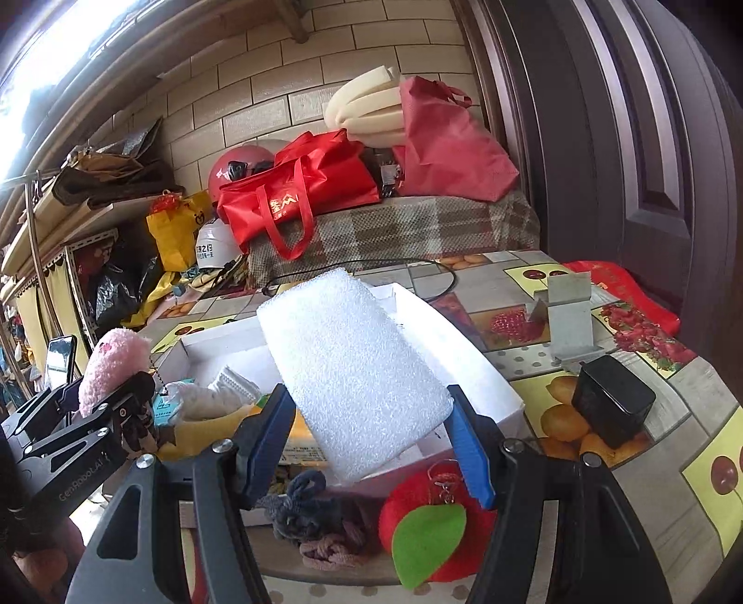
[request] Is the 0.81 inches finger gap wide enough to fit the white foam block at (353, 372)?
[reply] No
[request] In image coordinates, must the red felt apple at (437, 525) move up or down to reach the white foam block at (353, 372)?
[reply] Up
